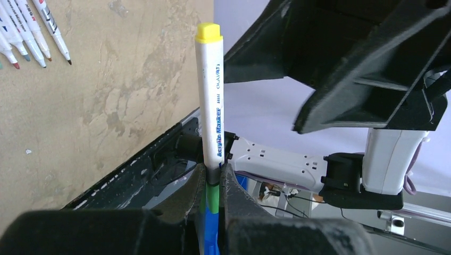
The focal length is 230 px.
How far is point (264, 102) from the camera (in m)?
0.759
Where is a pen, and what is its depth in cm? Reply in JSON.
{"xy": [210, 106], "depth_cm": 11.6}
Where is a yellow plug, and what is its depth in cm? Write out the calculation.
Location: (208, 32)
Edges: (197, 33), (220, 33)
Size in the image = 220 − 197 = 23 px
Physical size ≈ 1.0 cm
Depth = focal length × physical size / size in the image = 230 × 1.0 / 23 = 10.0 cm
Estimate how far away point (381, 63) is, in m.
0.119
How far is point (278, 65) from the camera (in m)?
0.157
